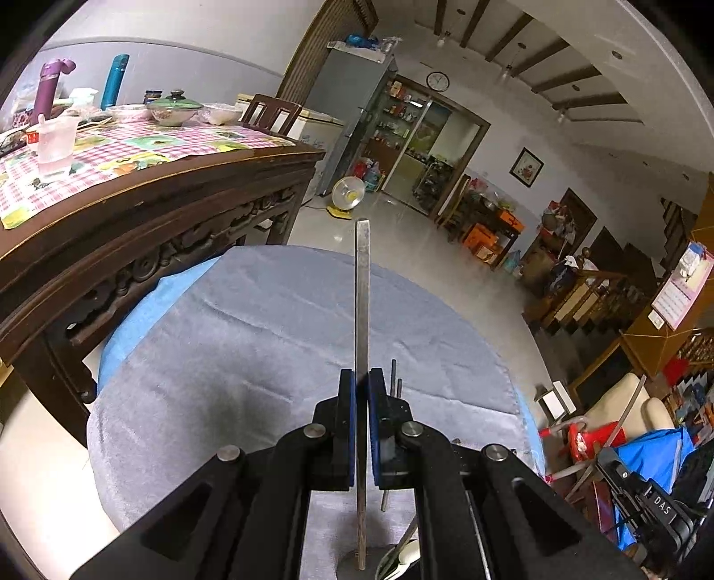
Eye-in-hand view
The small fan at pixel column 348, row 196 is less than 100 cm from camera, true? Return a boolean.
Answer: False
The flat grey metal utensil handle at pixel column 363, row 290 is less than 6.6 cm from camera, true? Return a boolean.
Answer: False
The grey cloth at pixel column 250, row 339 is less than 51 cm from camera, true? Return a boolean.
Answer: True
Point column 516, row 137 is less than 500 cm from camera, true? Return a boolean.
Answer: True
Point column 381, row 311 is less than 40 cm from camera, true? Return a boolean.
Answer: False
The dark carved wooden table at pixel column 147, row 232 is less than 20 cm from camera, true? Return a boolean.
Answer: False
